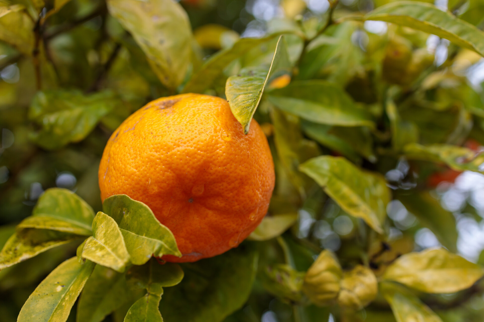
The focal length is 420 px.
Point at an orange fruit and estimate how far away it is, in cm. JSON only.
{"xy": [191, 172], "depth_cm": 16.6}
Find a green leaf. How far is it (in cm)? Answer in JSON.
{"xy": [320, 104], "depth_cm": 24.0}
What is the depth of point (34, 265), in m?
0.279
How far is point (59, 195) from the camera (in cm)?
21.4
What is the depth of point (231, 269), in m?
0.214
